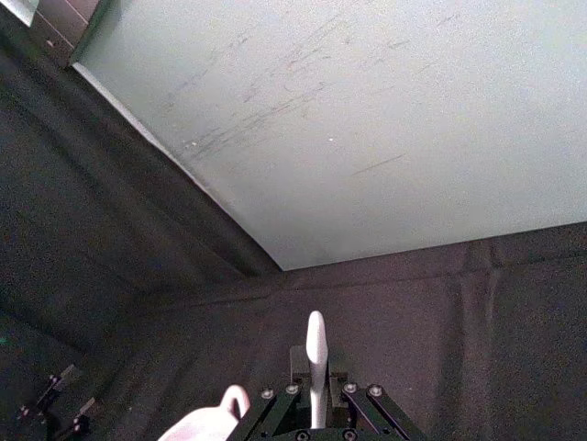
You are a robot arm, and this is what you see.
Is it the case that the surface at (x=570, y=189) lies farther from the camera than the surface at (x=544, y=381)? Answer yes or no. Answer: Yes.
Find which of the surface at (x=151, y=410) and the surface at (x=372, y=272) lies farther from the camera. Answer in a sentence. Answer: That would be the surface at (x=151, y=410).
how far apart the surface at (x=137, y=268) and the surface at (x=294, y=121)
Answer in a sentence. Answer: My estimate is 56.8 cm.
